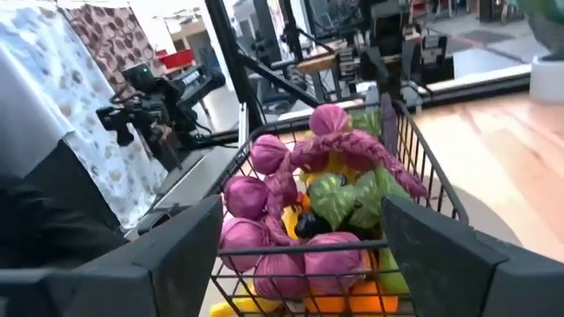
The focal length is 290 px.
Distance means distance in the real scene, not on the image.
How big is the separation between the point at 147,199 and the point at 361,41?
2736 millimetres

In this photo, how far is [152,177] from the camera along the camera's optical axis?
9.516ft

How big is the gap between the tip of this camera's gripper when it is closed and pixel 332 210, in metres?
0.14

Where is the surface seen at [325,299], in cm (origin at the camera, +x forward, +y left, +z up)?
(23.7, -3.7, -11.8)

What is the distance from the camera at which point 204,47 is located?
4098mm

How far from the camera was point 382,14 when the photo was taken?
479 millimetres

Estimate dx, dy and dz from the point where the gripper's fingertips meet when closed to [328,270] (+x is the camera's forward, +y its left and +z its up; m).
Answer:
(0.102, -0.024, -0.065)

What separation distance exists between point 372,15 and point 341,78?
4.58 inches

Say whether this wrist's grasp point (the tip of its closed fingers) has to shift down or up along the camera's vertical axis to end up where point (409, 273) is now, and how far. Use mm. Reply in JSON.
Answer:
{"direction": "down", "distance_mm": 18}

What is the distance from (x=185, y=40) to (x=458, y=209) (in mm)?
4424

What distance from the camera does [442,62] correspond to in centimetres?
49.6

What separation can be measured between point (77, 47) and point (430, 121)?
105.63 inches

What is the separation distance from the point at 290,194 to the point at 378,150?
113mm

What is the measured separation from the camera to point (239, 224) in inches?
10.06

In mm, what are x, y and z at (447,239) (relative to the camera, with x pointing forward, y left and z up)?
(72, -42, -21)

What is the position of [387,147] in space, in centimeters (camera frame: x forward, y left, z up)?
(37.7, -14.0, 1.4)

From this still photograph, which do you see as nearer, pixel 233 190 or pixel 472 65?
pixel 233 190

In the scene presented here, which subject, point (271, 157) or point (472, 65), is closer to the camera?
point (271, 157)

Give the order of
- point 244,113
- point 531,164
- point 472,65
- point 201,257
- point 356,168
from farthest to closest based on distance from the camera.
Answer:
point 472,65, point 244,113, point 531,164, point 356,168, point 201,257

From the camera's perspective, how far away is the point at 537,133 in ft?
1.46

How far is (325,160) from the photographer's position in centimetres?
34.2

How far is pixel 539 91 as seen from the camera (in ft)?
1.73

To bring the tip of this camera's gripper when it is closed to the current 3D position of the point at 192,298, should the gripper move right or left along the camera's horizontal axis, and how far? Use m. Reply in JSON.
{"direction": "left", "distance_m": 0.035}

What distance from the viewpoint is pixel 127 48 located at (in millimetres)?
2865

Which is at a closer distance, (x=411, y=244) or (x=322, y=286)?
(x=411, y=244)

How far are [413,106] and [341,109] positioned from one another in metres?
0.37

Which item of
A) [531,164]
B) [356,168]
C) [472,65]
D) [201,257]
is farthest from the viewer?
[472,65]
